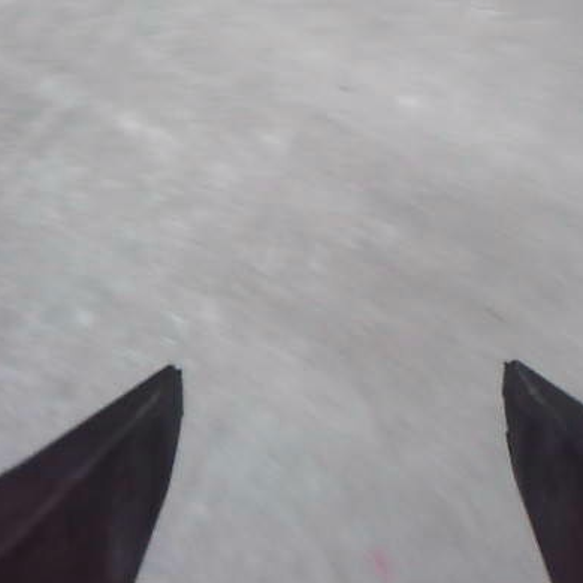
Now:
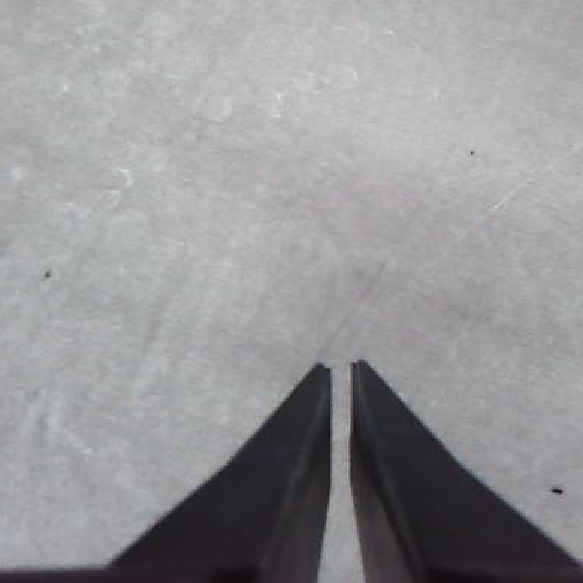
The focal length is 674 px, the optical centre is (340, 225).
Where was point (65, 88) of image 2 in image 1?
[131, 235]
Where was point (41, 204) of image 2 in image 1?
[104, 349]
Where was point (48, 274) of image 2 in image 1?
hidden
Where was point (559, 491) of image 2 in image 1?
out of view
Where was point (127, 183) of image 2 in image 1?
[183, 332]
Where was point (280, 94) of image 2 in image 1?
[324, 249]
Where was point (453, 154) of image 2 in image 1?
[482, 317]
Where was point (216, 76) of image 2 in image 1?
[267, 229]
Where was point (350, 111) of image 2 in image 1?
[388, 269]
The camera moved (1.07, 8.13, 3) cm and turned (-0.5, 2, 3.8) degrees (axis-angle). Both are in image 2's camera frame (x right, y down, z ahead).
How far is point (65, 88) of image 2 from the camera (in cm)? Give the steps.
In image 1: (131, 235)
Lens distortion: small
Without the rotation = (131, 235) rotated by (0.5, -2, -3.8) degrees = (106, 244)
Shift in y = 244 - 88 = 156 px
Pixels from centre = 244 - 225 = 19 px
Depth = (focal length * move down - pixels from centre * move ahead) / shift = (674 * 8.13 - 19 * 3) / 156 = (5479.62 - 57) / 156 = 5422.62 / 156 = 34.8 cm
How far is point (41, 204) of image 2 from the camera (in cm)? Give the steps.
In image 1: (104, 349)
Lens distortion: small
Without the rotation = (104, 349) rotated by (0.5, -2, -3.8) degrees = (86, 361)
Shift in y = 361 - 204 = 157 px
Pixels from centre = 361 - 225 = 136 px
Depth = (focal length * move down - pixels from centre * move ahead) / shift = (674 * 8.13 - 136 * 3) / 157 = (5479.62 - 408) / 157 = 5071.62 / 157 = 32.3 cm
